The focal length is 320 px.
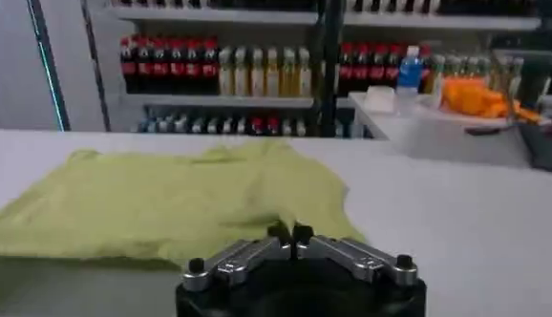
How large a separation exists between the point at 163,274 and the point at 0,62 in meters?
2.361

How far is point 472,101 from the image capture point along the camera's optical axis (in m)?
0.996

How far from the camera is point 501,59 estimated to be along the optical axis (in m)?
1.443

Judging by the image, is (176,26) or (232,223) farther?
(176,26)

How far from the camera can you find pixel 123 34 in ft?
5.209

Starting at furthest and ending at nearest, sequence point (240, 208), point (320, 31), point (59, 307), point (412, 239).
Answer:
point (320, 31), point (240, 208), point (412, 239), point (59, 307)

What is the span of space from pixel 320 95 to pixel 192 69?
22.56 inches

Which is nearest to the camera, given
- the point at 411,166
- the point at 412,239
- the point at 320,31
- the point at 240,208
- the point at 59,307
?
the point at 59,307

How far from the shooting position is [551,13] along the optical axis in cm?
132.2

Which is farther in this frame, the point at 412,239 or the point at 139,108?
the point at 139,108

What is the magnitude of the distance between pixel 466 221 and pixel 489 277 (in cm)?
11.7

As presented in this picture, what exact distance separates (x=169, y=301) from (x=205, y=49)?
1275 mm

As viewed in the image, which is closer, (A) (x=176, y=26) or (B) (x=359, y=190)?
(B) (x=359, y=190)

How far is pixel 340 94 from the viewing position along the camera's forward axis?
144.1cm

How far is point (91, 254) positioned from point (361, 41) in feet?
5.050

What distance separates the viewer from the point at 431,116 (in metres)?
0.984

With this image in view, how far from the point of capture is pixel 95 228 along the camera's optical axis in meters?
0.415

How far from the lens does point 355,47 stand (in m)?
1.409

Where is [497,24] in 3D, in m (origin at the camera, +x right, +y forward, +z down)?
(0.955, 1.341, -0.578)

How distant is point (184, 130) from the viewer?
1.511 metres

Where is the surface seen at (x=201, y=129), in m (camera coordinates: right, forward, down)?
(-0.355, 1.534, -0.139)

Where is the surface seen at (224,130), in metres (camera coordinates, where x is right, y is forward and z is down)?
(-0.238, 1.493, -0.131)

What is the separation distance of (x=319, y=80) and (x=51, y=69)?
66.98 inches
